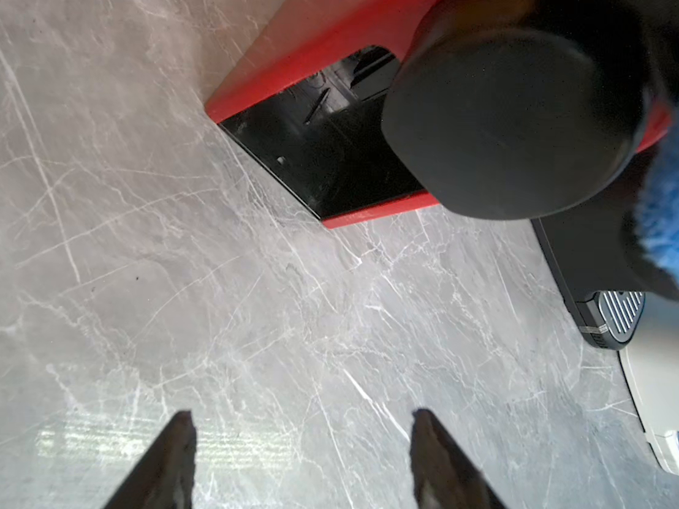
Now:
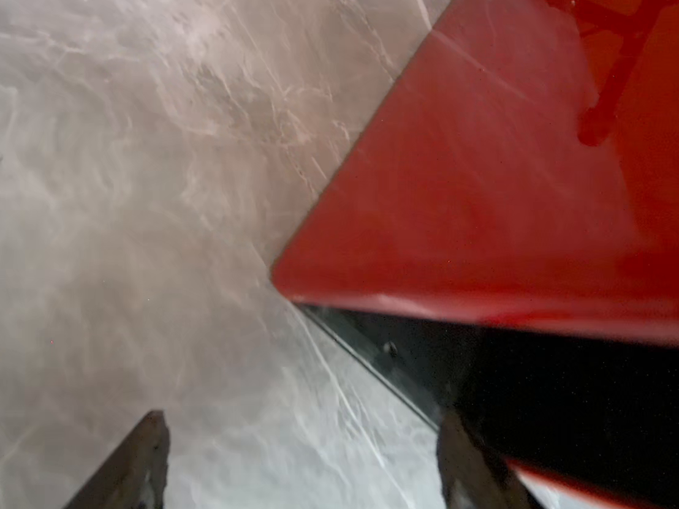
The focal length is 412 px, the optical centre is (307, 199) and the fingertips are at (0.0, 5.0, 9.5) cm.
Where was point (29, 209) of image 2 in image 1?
[54, 52]
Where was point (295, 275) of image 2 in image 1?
[221, 100]
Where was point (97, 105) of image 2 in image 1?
out of view
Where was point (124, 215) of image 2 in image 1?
[111, 61]
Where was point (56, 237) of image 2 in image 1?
[71, 70]
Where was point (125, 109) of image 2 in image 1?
out of view
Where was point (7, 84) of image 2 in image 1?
out of view
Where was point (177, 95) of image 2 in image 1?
out of view
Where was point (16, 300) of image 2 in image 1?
[52, 103]
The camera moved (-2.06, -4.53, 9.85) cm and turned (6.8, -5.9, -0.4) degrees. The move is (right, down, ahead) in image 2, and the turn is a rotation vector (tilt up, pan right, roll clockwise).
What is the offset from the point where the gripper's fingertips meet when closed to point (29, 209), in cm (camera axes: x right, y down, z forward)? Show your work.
Same point in image 1: (54, 52)
Lens distortion: small, but non-square pixels can throw off triangulation
Estimated depth ~ 11.8 cm
Right of the camera = (x - centre x) * depth / focal length = (29 - 307) * 11.8 / 412 = -8.0 cm
Down from the camera = (y - centre y) * depth / focal length = (209 - 199) * 11.8 / 412 = 0.3 cm
Offset = (right, down, depth) - fingertips = (-8.0, 0.3, 11.8) - (0.0, 5.0, 9.5) = (-8.0, -4.7, 2.3) cm
Between the fingers? no
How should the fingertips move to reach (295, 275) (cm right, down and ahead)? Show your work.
Same point in image 1: (221, 100)
Lens distortion: small, but non-square pixels can throw off triangulation
Estimated depth ~ 13.2 cm
Right of the camera = (x - centre x) * depth / focal length = (295 - 307) * 13.2 / 412 = -0.4 cm
Down from the camera = (y - centre y) * depth / focal length = (275 - 199) * 13.2 / 412 = 2.4 cm
Offset = (right, down, depth) - fingertips = (-0.4, 2.4, 13.2) - (0.0, 5.0, 9.5) = (-0.4, -2.6, 3.7) cm
Between the fingers? no
